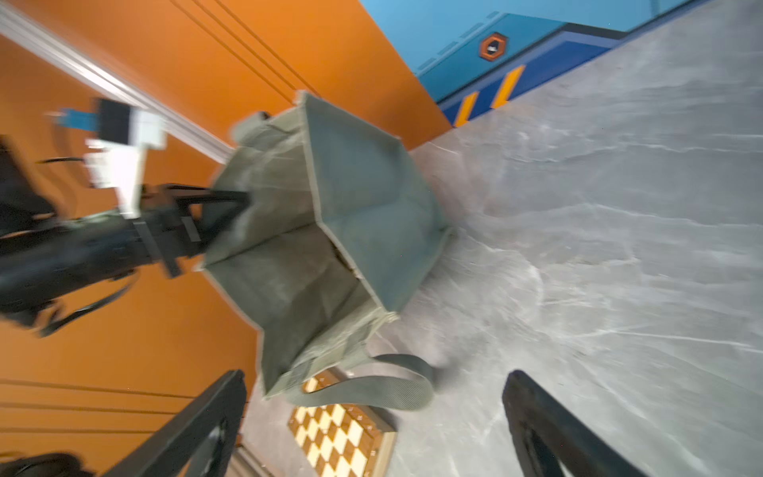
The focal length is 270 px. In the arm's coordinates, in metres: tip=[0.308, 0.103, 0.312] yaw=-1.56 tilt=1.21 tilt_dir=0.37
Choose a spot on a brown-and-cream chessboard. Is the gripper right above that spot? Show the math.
Brown-and-cream chessboard: pixel (342, 442)
Where the gripper would land: (573, 420)
Offset right in the image ~ -0.334 m
Offset up in the image ~ -0.023 m
Image right, in the arm's axes = (cos(yaw), sin(yaw)) = (cos(-1.56), sin(-1.56)) = (0.011, -1.000)
Image up, in the arm's axes = (-sin(yaw), cos(yaw)) = (1.000, 0.011)
Move = offset right * image right + offset up * image up = -0.334 * (0.011, -1.000) + (-0.023) * (1.000, 0.011) = (-0.027, 0.334) m
New position = tip + move = (0.308, 0.103) + (-0.027, 0.334) = (0.281, 0.437) m
Length of the move = sqrt((-0.027)**2 + 0.334**2) = 0.335 m
Lined up (within 0.02 m)? 0.335 >= 0.02, so no
